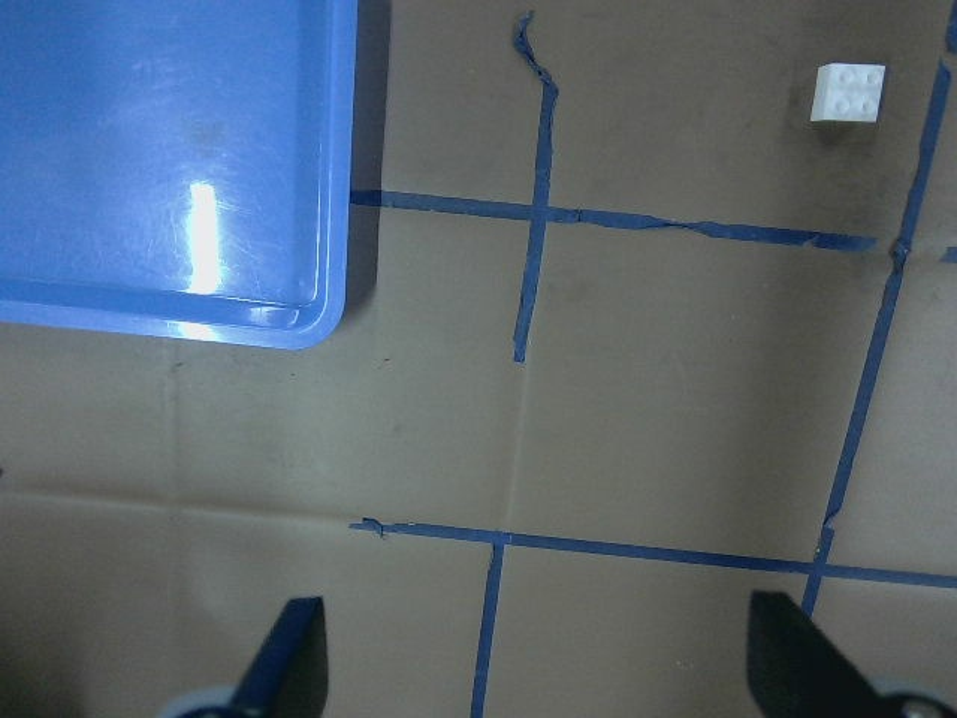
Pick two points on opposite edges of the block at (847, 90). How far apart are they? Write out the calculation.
Real span: about 3.1 cm
Edge pixels: (846, 120), (849, 65)
Span in the image = sqrt((849 - 846)^2 + (120 - 65)^2) = 55 px
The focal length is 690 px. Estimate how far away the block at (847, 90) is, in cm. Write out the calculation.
Distance = focal length * real span / span in the image = 690 * 3.1 / 55 = 38.9 cm
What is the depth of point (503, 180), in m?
0.447
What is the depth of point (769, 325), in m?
0.467
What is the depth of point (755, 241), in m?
0.453
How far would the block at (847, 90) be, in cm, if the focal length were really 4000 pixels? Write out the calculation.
Distance = focal length * real span / span in the image = 4000 * 3.1 / 55 = 225.5 cm
